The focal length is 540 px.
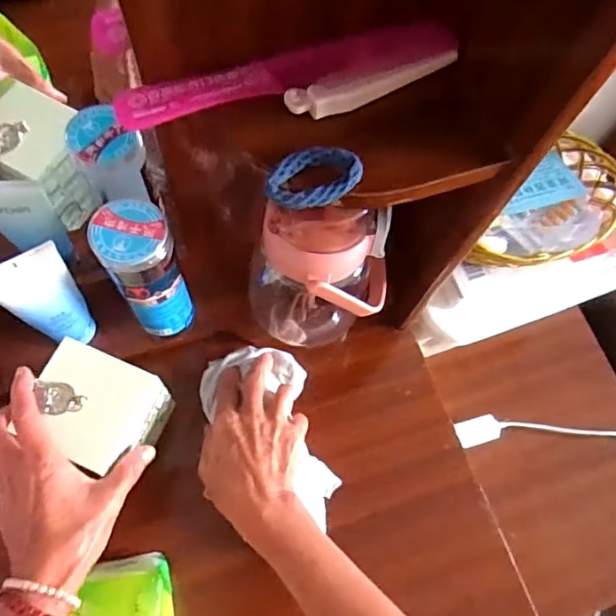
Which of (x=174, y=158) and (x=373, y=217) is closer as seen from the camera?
(x=373, y=217)

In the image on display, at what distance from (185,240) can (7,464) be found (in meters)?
0.268

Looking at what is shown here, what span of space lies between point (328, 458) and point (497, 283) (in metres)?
0.290

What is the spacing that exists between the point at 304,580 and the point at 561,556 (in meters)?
0.439

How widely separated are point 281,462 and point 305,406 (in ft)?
0.387

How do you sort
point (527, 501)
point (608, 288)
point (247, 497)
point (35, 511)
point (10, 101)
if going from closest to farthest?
1. point (35, 511)
2. point (247, 497)
3. point (10, 101)
4. point (608, 288)
5. point (527, 501)

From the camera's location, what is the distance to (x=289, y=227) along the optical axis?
1.246 ft

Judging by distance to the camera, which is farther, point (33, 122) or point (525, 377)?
point (525, 377)

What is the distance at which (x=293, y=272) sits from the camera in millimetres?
393

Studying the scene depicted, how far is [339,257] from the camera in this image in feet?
1.291

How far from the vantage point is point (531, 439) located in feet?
2.244

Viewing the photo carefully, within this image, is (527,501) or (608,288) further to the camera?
(527,501)

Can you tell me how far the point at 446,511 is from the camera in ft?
1.607

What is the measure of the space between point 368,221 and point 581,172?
0.986 feet

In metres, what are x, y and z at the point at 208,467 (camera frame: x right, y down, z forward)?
(-0.080, 0.128, 0.431)

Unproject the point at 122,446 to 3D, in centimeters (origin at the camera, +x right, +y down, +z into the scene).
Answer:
(-14.0, 10.5, 40.5)

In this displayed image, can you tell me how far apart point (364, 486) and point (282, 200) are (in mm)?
324

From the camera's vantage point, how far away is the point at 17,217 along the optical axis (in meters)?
0.424

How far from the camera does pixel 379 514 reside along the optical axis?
0.491m

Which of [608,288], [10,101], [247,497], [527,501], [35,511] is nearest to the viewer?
[35,511]

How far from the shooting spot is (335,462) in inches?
20.18

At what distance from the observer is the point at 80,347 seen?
0.418 m

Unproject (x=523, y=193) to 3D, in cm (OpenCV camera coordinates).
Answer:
(20.7, -11.0, 51.5)
